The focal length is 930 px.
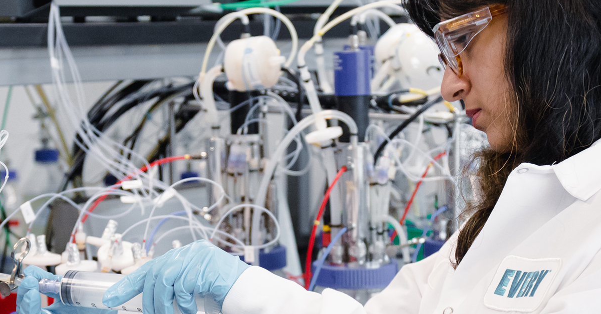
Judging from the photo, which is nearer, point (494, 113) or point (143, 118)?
point (494, 113)

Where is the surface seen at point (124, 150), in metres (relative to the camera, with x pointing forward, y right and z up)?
(2.18, -0.42, 0.02)

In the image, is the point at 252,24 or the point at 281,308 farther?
the point at 252,24

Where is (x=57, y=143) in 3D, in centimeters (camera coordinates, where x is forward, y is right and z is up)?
(365, -97, 5)

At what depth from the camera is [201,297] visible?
1086 mm

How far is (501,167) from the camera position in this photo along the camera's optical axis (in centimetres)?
130

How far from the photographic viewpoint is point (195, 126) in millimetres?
2904

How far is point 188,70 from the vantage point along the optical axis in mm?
2135

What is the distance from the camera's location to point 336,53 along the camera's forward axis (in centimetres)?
176

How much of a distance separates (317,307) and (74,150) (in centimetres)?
227

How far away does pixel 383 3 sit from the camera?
1.74m

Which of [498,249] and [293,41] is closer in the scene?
[498,249]

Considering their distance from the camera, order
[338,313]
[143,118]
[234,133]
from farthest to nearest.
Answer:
[143,118], [234,133], [338,313]

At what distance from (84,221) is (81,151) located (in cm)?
80

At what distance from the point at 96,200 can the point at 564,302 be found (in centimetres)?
111

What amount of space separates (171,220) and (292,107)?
0.48 metres

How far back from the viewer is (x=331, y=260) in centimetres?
170

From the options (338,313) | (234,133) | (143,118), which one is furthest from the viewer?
(143,118)

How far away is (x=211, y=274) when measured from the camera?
107cm

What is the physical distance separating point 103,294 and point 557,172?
1.79 feet

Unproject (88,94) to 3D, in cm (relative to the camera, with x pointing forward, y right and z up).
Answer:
(350, -81, 24)

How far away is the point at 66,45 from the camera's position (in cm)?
186

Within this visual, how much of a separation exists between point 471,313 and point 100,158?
1020 millimetres
